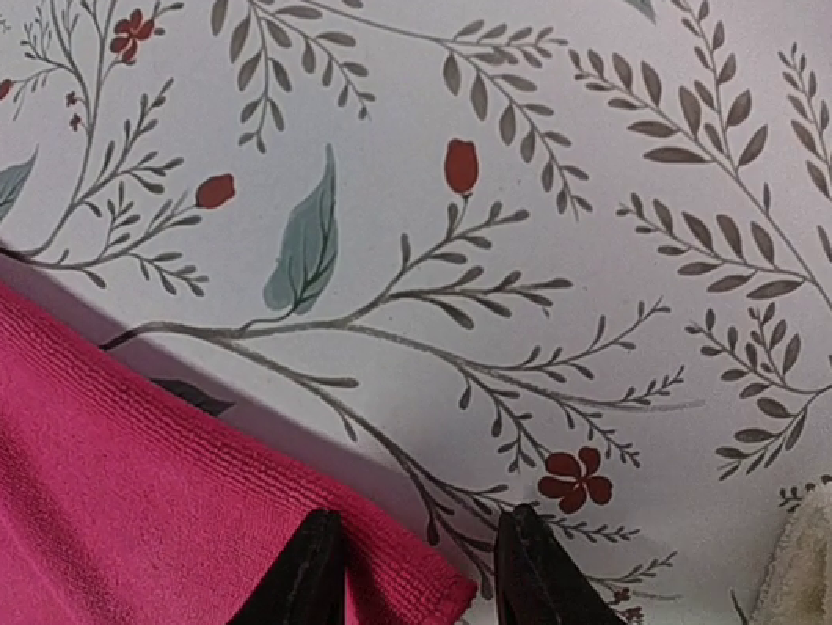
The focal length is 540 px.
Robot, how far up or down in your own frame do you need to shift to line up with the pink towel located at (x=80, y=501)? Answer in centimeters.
1.6 cm down
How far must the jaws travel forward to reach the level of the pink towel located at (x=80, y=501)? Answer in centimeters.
1.0 cm
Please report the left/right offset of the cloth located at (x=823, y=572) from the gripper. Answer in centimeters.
8.0 cm to the right
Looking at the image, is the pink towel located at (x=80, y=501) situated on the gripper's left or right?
left
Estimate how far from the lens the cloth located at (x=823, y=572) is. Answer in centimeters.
7.1 cm
